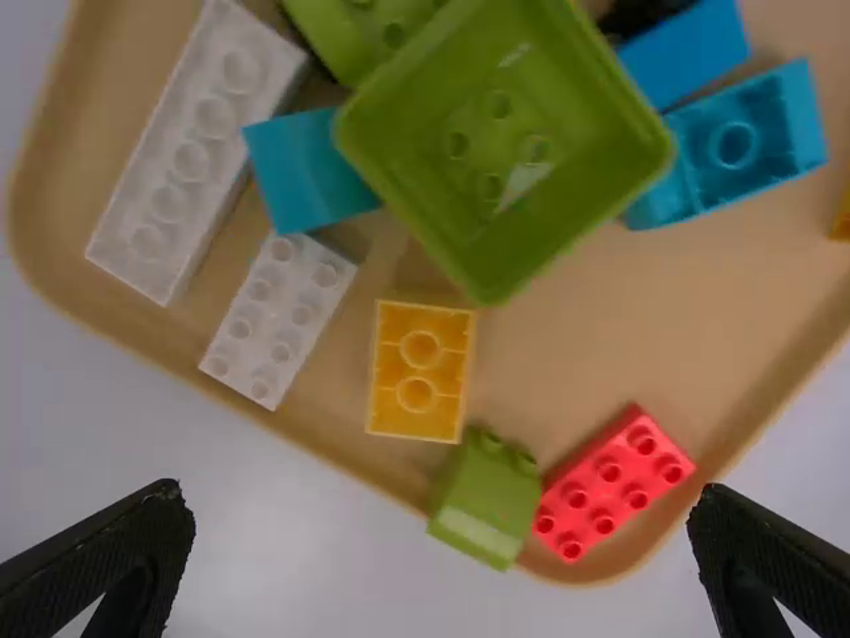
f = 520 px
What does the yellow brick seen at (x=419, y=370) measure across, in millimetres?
approx. 33 millimetres
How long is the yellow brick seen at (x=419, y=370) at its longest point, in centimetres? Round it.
approx. 5 centimetres
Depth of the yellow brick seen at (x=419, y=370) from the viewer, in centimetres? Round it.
approx. 18 centimetres
